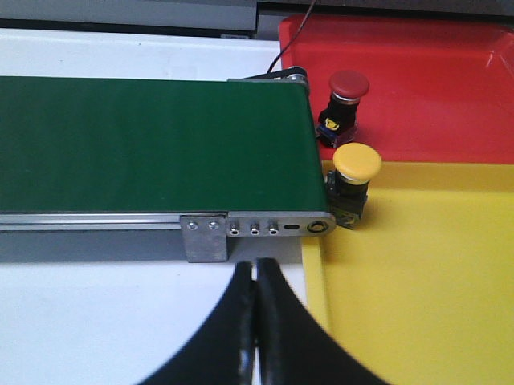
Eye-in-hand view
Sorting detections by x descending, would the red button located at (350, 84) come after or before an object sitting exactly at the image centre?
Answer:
Before.
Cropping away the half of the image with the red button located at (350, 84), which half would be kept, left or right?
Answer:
Left.
